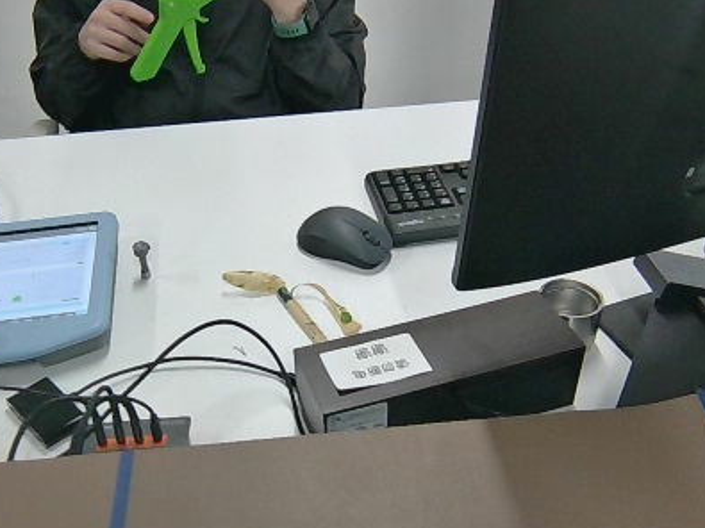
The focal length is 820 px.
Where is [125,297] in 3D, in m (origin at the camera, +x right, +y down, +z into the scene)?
(-0.238, 0.034, 0.851)

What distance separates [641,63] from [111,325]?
1.754 feet

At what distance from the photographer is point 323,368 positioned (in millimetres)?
666

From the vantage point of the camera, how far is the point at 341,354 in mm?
680

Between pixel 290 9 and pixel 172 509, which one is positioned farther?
pixel 290 9

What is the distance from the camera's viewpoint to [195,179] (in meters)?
1.037

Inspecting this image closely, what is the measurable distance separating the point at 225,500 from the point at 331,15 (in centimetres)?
100.1

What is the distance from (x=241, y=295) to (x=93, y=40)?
50.8cm

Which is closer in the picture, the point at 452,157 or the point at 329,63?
the point at 452,157

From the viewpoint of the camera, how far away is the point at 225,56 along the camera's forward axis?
1.298 m

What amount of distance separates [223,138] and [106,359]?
0.440 meters

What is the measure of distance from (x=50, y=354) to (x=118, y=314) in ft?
0.310

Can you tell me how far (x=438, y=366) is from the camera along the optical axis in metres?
0.667

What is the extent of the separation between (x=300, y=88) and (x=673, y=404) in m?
0.856

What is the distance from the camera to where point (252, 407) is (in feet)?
2.376

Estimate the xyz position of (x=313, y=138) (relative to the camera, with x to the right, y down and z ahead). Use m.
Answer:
(-0.053, -0.168, 1.117)

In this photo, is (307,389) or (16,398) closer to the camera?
(307,389)

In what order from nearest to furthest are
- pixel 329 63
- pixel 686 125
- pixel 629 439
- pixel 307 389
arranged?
pixel 629 439, pixel 686 125, pixel 307 389, pixel 329 63

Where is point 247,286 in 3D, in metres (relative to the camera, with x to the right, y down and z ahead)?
(-0.109, 0.023, 0.849)

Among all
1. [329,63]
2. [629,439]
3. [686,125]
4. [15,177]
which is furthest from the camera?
[329,63]

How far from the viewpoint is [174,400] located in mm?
731

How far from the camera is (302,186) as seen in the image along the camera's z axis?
3.349 feet

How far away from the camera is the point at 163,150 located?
3.604ft
